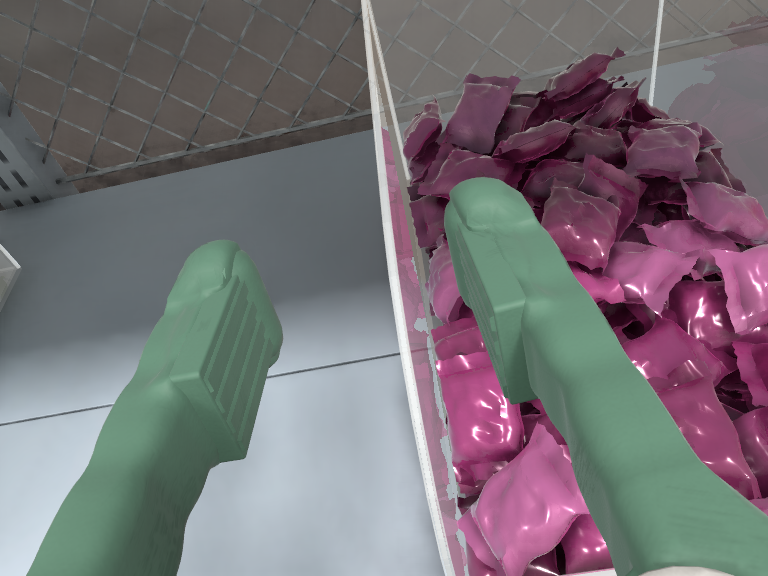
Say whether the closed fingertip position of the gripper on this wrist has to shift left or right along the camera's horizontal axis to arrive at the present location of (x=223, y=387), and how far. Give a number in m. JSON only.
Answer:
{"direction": "left", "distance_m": 0.022}

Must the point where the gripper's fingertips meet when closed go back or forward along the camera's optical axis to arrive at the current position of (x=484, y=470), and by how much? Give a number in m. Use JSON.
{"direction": "forward", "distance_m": 0.122}

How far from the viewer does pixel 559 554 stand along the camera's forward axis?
250mm

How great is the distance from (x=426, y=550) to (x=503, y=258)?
0.735 feet

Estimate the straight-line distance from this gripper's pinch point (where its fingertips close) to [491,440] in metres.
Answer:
0.143

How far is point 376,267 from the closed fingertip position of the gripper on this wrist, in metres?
0.292

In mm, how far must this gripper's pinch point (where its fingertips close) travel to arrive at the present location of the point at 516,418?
143

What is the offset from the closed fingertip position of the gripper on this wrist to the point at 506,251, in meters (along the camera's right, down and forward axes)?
(0.027, -0.003, -0.028)

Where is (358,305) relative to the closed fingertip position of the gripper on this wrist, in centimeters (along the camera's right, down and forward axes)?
(-1.1, 1.5, 27.1)

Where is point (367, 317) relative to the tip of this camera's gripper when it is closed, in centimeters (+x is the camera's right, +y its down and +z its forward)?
(-0.5, 2.2, 26.2)

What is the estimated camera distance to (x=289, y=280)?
1.434 feet

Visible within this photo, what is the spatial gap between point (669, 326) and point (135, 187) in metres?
0.469

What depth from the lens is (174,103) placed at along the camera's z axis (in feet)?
2.412

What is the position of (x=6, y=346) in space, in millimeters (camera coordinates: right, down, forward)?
(-273, 42, 453)

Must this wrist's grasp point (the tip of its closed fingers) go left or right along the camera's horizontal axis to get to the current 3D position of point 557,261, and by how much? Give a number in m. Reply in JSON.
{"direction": "right", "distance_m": 0.035}

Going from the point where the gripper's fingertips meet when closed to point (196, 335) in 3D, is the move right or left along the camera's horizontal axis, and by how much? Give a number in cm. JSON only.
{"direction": "left", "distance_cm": 2.8}

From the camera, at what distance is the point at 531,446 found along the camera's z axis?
23.7 centimetres

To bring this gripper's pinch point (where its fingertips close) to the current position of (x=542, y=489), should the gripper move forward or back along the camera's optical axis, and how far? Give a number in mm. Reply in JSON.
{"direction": "forward", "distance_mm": 85}

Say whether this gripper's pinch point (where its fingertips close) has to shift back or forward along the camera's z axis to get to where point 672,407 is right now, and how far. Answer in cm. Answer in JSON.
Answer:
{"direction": "forward", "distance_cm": 9.8}

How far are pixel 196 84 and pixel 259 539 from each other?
1.854ft
